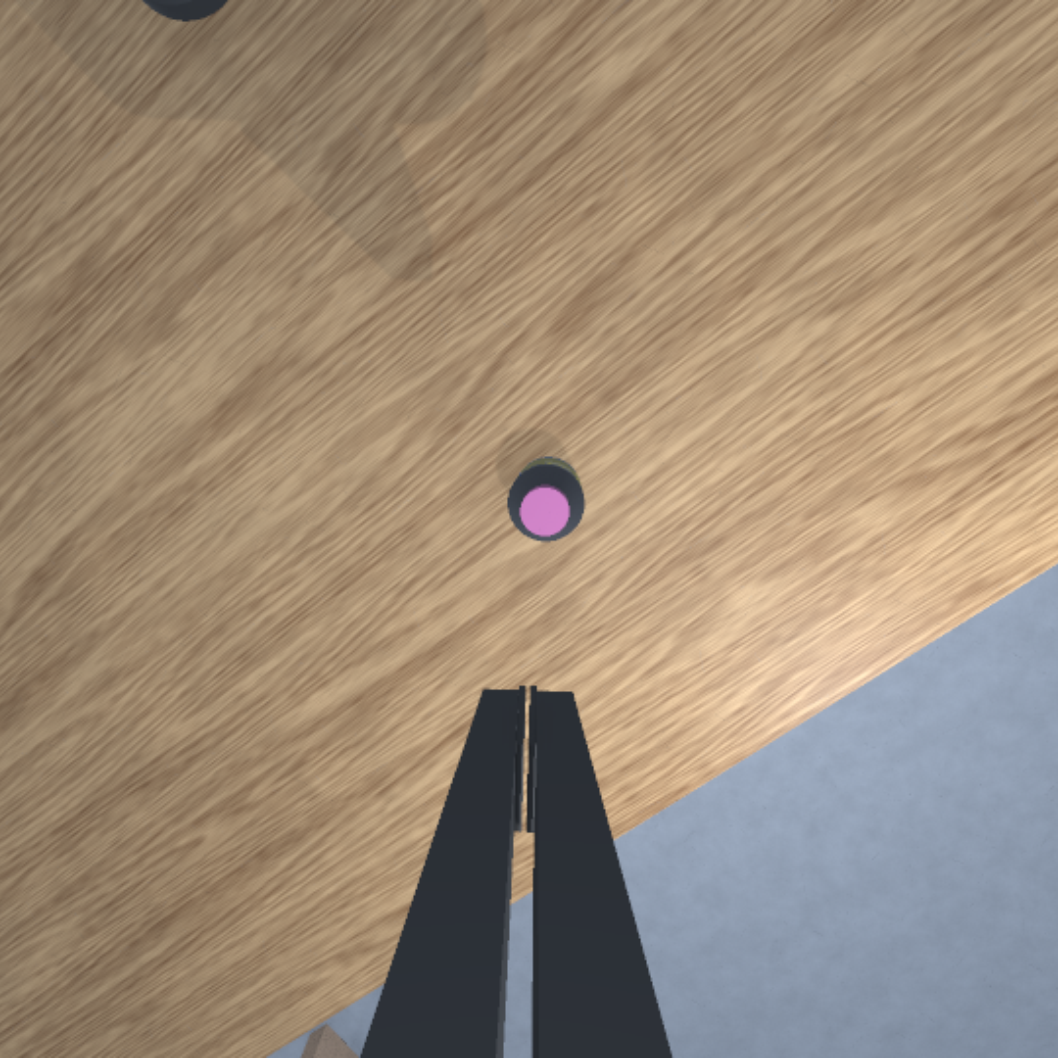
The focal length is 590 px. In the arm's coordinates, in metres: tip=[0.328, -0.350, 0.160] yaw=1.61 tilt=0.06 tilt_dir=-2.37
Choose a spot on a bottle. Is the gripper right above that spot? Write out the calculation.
Bottle: at (545, 500)
Spot straight below the gripper: (550, 504)
Offset right in the picture ≈ -0.003 m
Offset up in the picture ≈ 0.003 m
Picture right, in the arm's axes = (cos(yaw), sin(yaw)) = (cos(1.61), sin(1.61)) = (-0.039, 0.999)
Picture up, in the arm's axes = (-sin(yaw), cos(yaw)) = (-0.999, -0.039)
Move = offset right * picture right + offset up * picture up = -0.003 * (-0.039, 0.999) + 0.003 * (-0.999, -0.039) = (-0.003, -0.003) m
Target = tip + move = (0.328, -0.350) + (-0.003, -0.003) = (0.325, -0.353) m
Length of the move = sqrt((-0.003)^2 + (-0.003)^2) = 0.004 m
Lined up (within 0.02 m)? 0.004 < 0.02, so yes
